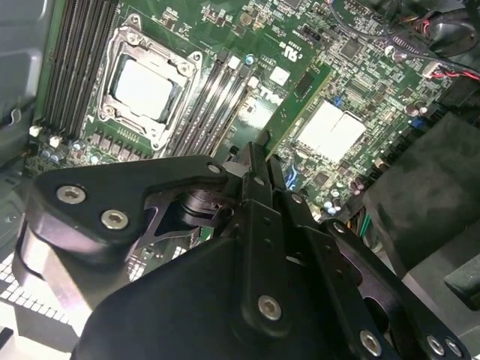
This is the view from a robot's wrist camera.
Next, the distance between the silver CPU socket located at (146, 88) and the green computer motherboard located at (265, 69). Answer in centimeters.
approximately 10.4 cm
